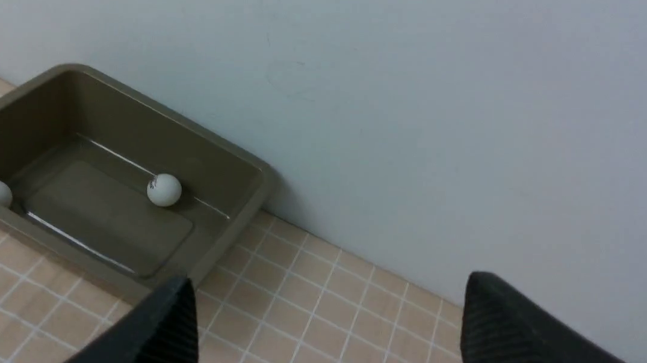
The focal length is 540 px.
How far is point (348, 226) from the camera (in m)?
0.687
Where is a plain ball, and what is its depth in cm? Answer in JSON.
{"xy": [164, 188], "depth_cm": 64.3}
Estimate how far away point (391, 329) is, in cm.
65.0
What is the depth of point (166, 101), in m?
0.664
